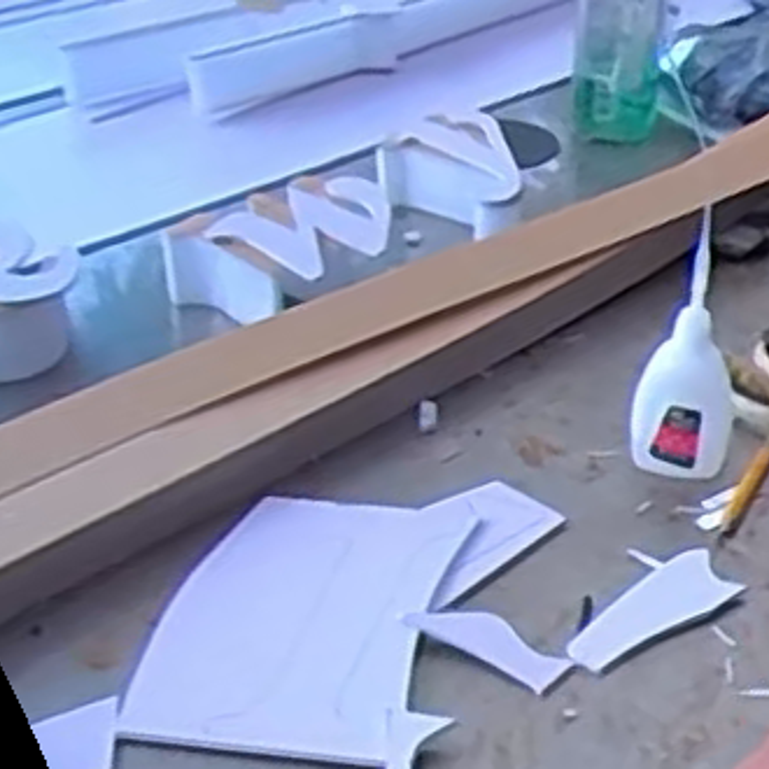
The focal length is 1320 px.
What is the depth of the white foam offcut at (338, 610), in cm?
52.5
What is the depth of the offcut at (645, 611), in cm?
52.5
